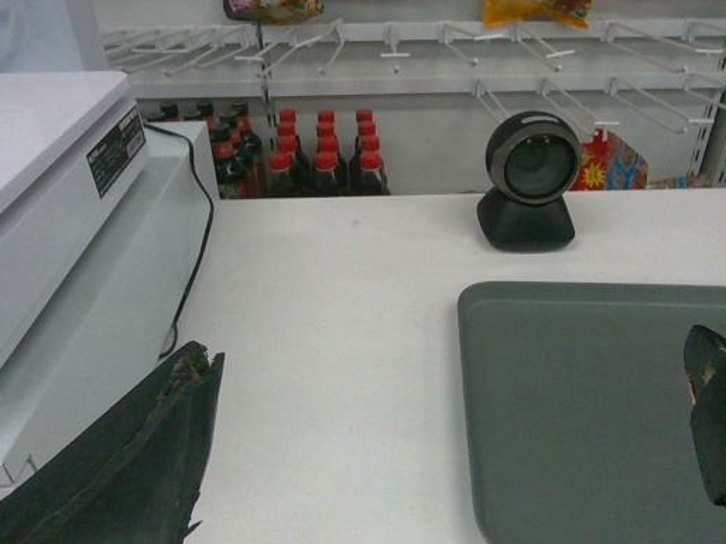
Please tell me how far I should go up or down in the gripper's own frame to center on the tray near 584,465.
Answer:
24.4 cm down
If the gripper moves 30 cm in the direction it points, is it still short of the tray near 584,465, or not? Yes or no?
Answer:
no
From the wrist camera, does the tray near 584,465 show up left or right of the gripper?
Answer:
right
